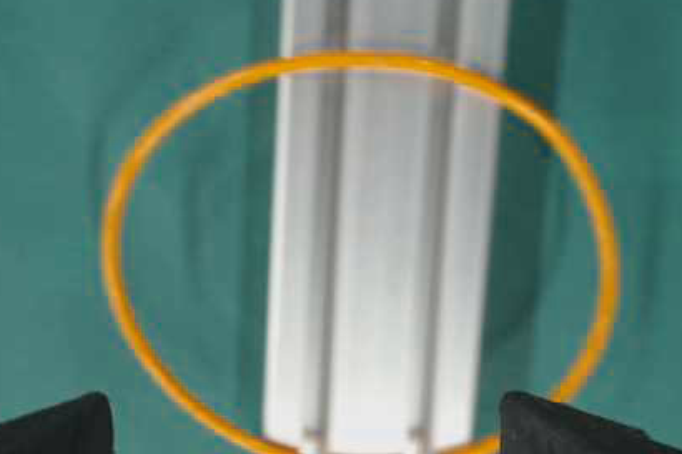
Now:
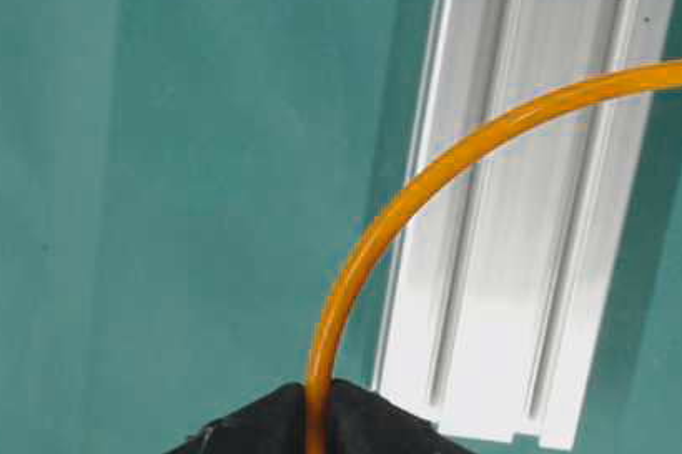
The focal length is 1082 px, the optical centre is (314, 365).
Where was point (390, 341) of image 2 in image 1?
[269, 411]
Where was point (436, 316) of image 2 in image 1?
[312, 382]
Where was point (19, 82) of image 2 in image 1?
out of view
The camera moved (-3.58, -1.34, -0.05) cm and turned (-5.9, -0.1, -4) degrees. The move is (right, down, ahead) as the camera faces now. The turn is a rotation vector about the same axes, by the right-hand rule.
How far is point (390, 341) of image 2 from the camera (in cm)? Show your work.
Match in image 1: (269, 411)
Lens distortion: small
Without the rotation = (269, 411) rotated by (5.9, 0.1, 4) degrees = (272, 296)
Parallax in x = 272 − 390 = -118 px
Pixels from centre = 272 − 314 = -42 px
Depth = (focal length × move right − pixels from centre × move ahead) ÷ parallax = (1082 × (-3.58) − (-42) × (-0.05)) ÷ (-118) = (-3873.56 − 2.1) ÷ (-118) = -3875.66 ÷ (-118) = 32.8 cm
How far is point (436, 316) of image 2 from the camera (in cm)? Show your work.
Match in image 1: (312, 382)
Lens distortion: small
Without the rotation = (312, 382) rotated by (5.9, 0.1, 4) degrees = (317, 270)
Parallax in x = 317 − 436 = -119 px
Pixels from centre = 317 − 314 = 3 px
Depth = (focal length × move right − pixels from centre × move ahead) ÷ parallax = (1082 × (-3.58) − 3 × (-0.05)) ÷ (-119) = (-3873.56 − (-0.15)) ÷ (-119) = -3873.41 ÷ (-119) = 32.5 cm
